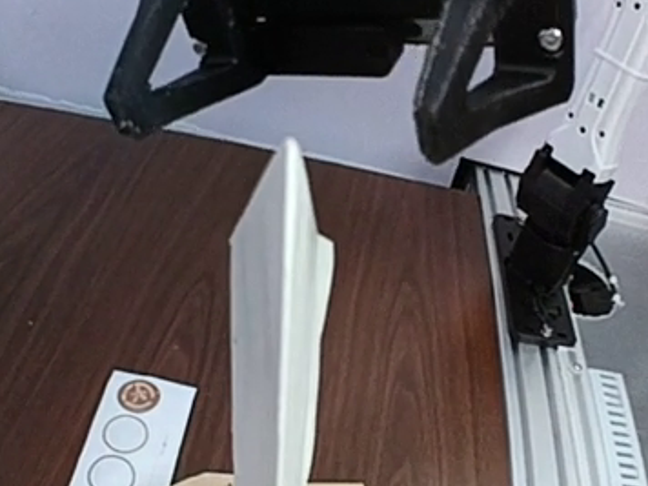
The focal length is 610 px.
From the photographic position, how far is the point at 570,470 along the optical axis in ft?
1.47

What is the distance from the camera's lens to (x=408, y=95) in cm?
71.3

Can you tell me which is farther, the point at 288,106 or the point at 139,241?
the point at 288,106

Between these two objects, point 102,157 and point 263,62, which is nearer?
point 263,62

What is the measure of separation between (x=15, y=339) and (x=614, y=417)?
520mm

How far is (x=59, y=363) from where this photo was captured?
0.45m

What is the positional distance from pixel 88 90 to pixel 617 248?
2.409ft

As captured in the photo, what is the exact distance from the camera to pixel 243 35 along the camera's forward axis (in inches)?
7.96

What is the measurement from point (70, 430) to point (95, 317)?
0.375 ft

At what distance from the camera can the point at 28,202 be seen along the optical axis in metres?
0.59

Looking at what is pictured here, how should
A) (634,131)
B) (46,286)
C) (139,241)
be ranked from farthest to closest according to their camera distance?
(634,131) > (139,241) > (46,286)

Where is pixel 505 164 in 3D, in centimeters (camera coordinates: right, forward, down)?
(24.6, 80.5, -10.4)

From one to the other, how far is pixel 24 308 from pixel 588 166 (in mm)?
506

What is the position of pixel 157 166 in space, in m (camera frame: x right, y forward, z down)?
(-0.191, 0.681, -0.087)

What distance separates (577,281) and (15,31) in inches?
31.22

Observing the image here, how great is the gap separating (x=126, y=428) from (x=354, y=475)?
16.7 cm

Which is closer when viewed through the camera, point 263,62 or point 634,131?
point 263,62

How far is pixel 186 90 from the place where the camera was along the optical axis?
7.11 inches

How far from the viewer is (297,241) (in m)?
0.10

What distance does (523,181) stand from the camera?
0.56m

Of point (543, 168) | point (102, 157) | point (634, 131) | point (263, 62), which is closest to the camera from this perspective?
point (263, 62)

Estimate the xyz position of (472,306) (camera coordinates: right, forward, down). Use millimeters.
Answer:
(145, 586, 62)

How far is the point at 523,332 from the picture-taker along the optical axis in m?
0.56
